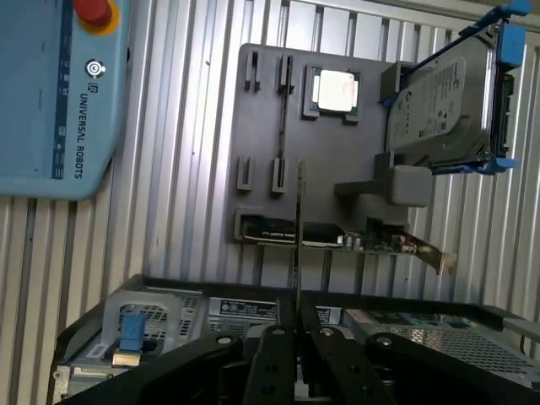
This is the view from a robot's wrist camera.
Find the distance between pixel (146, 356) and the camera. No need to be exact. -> Somewhere near 20 centimeters.
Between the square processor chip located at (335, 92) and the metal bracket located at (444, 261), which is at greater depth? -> Farther: the square processor chip
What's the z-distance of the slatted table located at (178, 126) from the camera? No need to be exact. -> It's 36 centimeters away.
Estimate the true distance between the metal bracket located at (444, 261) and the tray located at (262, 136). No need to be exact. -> About 21 centimeters, straight-line.
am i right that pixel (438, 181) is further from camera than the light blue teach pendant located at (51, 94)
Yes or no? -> yes
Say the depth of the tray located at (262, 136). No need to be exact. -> I'd estimate 36 centimeters.
